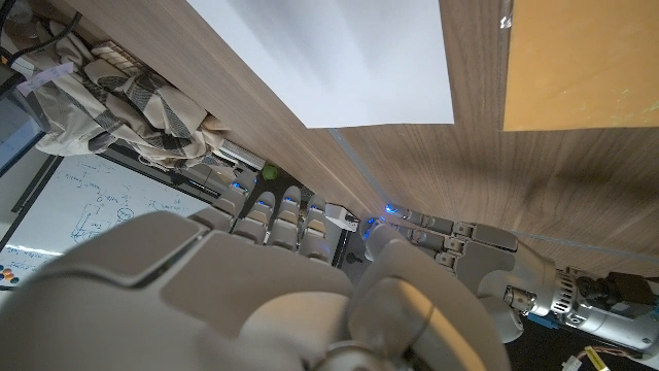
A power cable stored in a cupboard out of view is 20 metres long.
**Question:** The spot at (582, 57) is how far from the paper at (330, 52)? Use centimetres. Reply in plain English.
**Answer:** Roughly 18cm in a straight line.

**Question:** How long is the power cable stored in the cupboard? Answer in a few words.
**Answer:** 20 metres

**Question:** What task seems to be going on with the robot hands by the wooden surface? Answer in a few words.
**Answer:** Unclear, perhaps handling paper sheets

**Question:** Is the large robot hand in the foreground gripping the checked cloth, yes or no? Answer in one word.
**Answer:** No

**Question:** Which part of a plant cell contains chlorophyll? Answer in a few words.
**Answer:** The chloroplast

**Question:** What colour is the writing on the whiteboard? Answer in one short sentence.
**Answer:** The writing on the whiteboard is blue.

